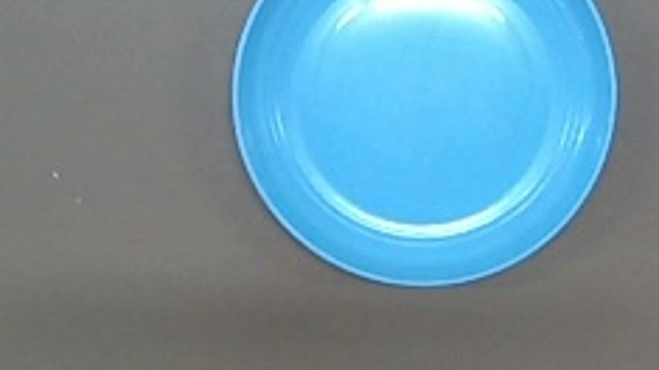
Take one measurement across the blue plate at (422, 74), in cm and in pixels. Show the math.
Actual size ≈ 19.7 cm
Edges: (234, 95), (615, 95)
Size in the image = 615 - 234 = 381 px
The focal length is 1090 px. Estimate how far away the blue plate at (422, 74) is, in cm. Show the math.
Distance from the camera = focal length * actual size / size in the image = 1090 * 19.7 / 381 = 56.4 cm
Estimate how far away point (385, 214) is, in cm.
58.0
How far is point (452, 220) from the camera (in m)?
0.582
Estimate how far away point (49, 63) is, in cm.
57.1
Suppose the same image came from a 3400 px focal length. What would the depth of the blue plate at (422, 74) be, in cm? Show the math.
Distance from the camera = focal length * actual size / size in the image = 3400 * 19.7 / 381 = 175.8 cm
